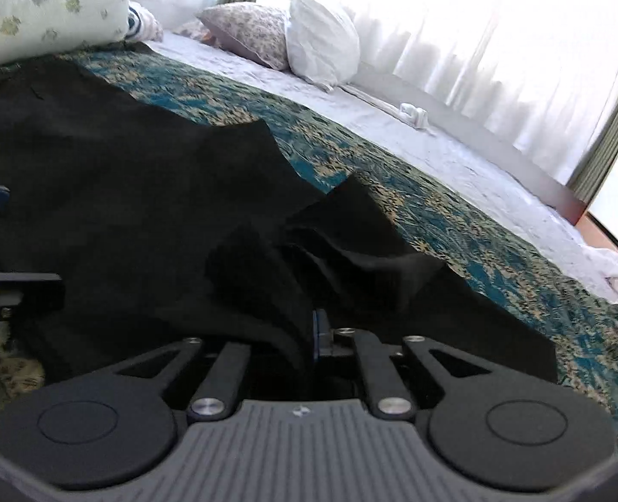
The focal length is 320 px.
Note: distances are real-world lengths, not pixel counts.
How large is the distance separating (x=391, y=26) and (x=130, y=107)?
155.1 cm

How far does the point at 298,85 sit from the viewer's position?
32.84 inches

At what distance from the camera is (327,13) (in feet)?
2.95

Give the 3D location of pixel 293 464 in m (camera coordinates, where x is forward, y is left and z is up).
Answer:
(0.043, 0.002, -0.034)

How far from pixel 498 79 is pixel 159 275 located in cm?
173.1

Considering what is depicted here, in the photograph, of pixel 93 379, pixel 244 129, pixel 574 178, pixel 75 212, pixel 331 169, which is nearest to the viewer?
pixel 93 379

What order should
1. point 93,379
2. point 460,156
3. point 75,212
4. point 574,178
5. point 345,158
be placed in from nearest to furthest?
point 93,379 → point 75,212 → point 345,158 → point 460,156 → point 574,178

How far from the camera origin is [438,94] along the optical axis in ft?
4.52

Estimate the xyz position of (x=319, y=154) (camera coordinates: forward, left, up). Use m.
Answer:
(0.408, -0.014, 0.126)

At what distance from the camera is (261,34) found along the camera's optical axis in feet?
3.04

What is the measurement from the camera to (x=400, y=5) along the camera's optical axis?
1.22m

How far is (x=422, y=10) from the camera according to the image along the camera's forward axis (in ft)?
3.93

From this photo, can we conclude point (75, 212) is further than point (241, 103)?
No

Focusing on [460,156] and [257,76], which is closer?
[257,76]

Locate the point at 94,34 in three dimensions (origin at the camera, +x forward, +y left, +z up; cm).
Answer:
(46.1, 46.8, 46.8)

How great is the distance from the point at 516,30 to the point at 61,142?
5.964 ft

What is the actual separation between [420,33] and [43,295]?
173.8 centimetres

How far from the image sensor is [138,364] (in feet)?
0.23

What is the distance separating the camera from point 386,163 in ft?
1.66

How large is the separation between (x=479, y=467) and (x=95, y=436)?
0.07 metres

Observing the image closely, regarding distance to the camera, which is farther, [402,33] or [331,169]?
[402,33]

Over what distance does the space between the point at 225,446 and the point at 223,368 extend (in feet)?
0.09

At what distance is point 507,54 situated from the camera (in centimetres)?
114.9
